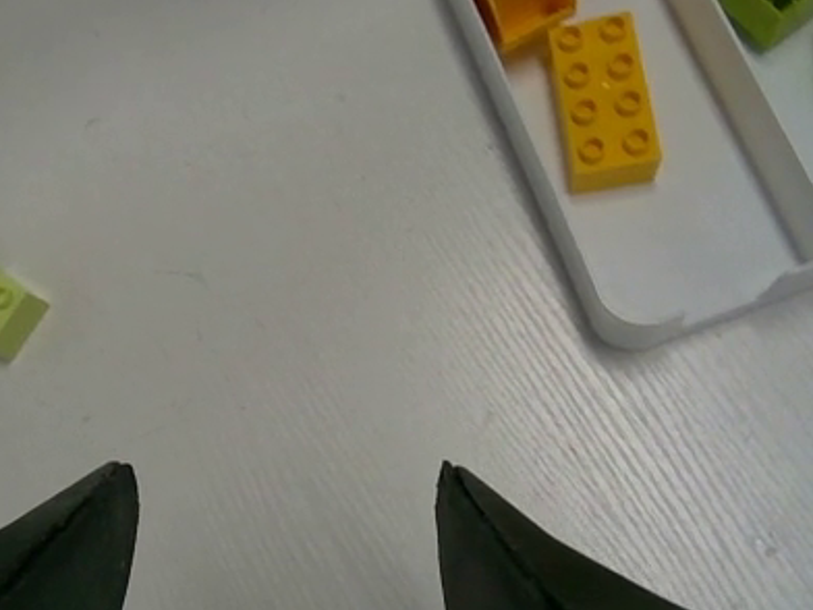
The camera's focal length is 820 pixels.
<question>Measure the gap from the fingertips to the tray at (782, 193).</question>
<answer>About 24.6 centimetres.</answer>
